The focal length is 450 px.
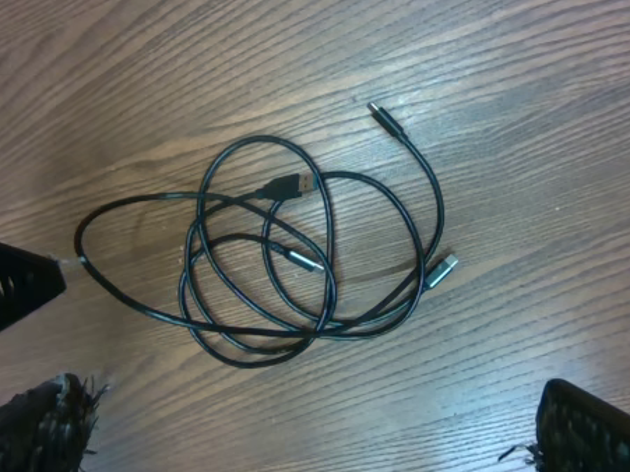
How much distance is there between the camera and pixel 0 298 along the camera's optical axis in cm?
16.7

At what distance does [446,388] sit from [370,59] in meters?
0.253

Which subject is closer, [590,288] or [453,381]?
[590,288]

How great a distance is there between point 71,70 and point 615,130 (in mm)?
415

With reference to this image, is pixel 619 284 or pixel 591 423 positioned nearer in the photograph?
pixel 591 423

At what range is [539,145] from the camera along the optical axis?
31.1 cm

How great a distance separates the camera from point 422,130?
325 millimetres

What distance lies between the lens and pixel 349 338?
35.2cm

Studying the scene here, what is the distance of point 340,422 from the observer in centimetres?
36.7

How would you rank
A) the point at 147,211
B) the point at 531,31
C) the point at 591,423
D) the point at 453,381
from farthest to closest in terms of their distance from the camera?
1. the point at 147,211
2. the point at 453,381
3. the point at 531,31
4. the point at 591,423

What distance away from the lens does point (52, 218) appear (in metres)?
0.395

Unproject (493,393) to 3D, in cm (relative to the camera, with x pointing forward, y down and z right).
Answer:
(34.0, 11.9, 13.5)

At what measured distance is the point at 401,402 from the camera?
35.5 cm

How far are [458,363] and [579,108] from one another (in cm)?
20.1

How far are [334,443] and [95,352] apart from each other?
0.224 meters

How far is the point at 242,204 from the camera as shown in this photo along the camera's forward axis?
35.4 cm

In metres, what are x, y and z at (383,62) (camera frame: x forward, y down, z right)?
(0.325, -0.125, 0.049)

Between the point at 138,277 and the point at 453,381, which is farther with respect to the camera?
the point at 138,277

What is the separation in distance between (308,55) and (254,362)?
243 millimetres

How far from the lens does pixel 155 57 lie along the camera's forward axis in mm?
358

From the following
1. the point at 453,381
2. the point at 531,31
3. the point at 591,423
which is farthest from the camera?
the point at 453,381

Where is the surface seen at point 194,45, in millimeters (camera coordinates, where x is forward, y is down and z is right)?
(351, -148, -93)

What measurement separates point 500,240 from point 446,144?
0.080m
